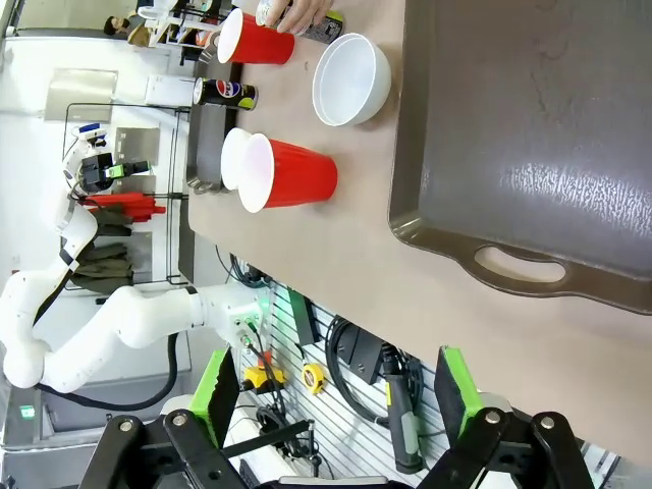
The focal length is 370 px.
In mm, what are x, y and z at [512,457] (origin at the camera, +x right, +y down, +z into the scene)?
(53, 59, 85)

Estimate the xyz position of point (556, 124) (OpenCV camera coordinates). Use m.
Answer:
(0.186, -0.103, 0.246)

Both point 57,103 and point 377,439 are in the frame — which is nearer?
point 377,439

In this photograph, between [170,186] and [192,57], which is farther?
[170,186]

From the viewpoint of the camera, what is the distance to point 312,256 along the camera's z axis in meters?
0.543

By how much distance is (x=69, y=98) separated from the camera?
9.188 ft

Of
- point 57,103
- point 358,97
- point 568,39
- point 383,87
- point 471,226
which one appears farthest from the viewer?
point 57,103

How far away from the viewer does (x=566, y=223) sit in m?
0.248

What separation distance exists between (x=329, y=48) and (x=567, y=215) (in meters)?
0.328

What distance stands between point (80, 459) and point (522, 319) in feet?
14.921

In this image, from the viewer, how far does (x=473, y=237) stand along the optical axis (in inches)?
12.74

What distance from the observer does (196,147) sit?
0.985 metres

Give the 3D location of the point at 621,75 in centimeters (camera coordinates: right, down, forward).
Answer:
(22.4, -13.4, 19.1)

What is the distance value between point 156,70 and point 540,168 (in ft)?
13.082

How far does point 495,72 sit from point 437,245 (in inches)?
6.80

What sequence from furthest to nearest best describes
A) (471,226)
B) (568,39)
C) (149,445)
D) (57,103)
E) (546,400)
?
1. (57,103)
2. (471,226)
3. (546,400)
4. (568,39)
5. (149,445)

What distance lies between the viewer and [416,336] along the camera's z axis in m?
0.388

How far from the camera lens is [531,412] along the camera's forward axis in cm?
27.3

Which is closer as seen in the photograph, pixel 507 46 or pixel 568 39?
pixel 568 39

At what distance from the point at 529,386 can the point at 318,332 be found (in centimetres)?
55.6

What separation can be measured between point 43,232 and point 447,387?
4037 millimetres

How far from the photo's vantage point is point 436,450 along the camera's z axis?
1.766ft

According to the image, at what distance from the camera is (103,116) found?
305.4 centimetres
